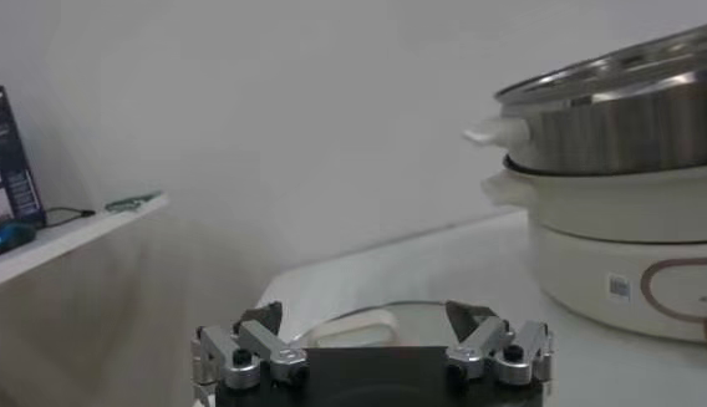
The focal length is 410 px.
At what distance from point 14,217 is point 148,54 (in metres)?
0.378

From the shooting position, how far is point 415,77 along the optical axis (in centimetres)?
68.7

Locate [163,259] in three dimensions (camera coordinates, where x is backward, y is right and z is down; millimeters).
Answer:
(-813, -384, 113)

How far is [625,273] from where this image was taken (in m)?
0.325

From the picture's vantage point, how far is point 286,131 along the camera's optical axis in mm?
729

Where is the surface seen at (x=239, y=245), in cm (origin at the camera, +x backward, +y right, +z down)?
(-78.8, -22.2, 8.2)

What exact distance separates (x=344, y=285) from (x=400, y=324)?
165mm

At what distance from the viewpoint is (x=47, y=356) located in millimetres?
899

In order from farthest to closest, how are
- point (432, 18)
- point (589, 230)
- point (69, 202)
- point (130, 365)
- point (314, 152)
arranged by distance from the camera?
1. point (130, 365)
2. point (69, 202)
3. point (314, 152)
4. point (432, 18)
5. point (589, 230)

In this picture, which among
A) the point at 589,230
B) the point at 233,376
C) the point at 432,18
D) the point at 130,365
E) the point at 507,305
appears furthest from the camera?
the point at 130,365

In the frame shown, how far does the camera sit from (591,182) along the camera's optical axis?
31.9 centimetres

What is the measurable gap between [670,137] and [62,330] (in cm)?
109.7

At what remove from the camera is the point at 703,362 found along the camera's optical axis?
11.89 inches

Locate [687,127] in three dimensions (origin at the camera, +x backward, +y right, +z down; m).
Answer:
(-0.270, 0.217, -0.049)

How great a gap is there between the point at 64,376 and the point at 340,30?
38.02 inches

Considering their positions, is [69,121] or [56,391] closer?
[69,121]

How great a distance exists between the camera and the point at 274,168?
74.7 centimetres

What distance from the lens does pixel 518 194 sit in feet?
1.282

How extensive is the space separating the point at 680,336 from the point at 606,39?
50.4 centimetres

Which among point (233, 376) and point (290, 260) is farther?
point (290, 260)

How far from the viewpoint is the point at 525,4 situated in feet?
2.109

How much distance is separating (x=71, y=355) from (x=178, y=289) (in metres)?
0.331

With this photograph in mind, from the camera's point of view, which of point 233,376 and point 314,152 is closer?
point 233,376
